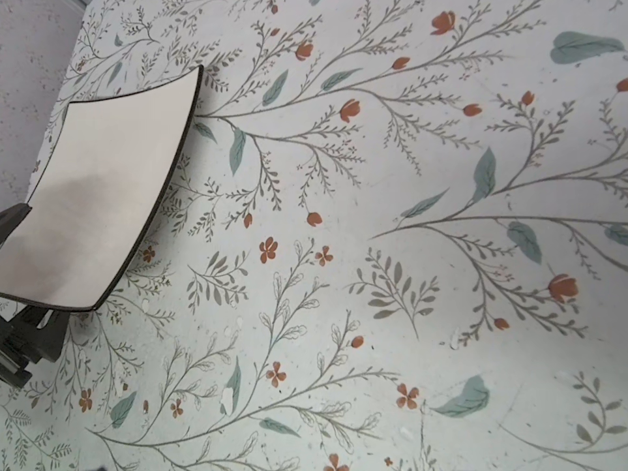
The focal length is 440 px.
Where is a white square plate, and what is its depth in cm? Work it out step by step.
Position in the image: (100, 194)
Opposite edges: (32, 304), (154, 86)
Span in pixels = sqrt((154 - 32)^2 + (304 - 86)^2) = 250 px
Actual span: about 22.3 cm
Depth = focal length * actual span / span in pixels = 440 * 22.3 / 250 = 39.2 cm
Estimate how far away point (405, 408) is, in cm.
22.5
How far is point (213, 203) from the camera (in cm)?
34.8
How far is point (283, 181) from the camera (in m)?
0.314
